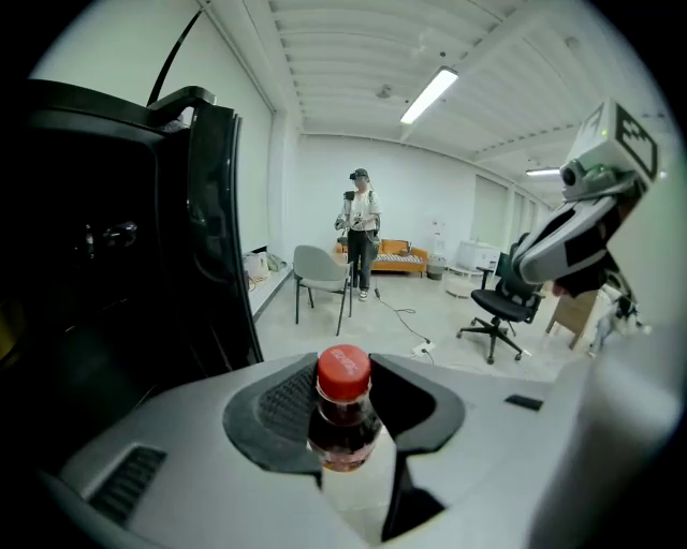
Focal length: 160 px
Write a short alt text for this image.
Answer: Wide-angle view of a gripper holding a red-capped bottle while a person stands across a white room.
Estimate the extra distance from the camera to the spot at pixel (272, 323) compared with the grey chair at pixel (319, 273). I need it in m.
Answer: My estimate is 0.29m.
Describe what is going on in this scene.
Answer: A gripper holds a small bottle of dark liquid with a red cap in a bright, white-walled room. In the background, a person wearing dark headgear stands near a grey chair, with a wooden-framed seat behind them. A black office chair and part of a white and black robotic device are on the right, and a dark open compartment is on the left.
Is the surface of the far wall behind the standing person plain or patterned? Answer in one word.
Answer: Plain
